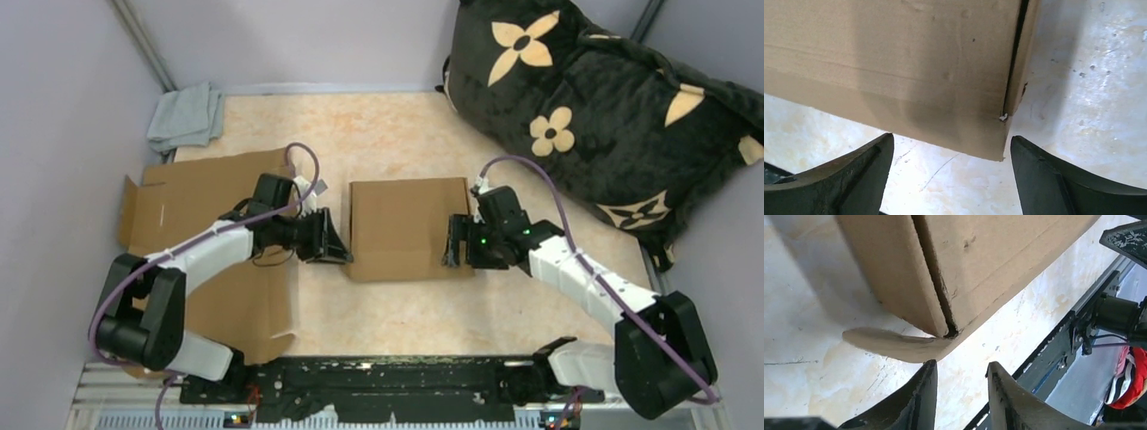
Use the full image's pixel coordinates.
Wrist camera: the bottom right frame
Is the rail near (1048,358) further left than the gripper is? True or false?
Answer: False.
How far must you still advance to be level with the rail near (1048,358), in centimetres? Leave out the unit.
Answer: 17.1
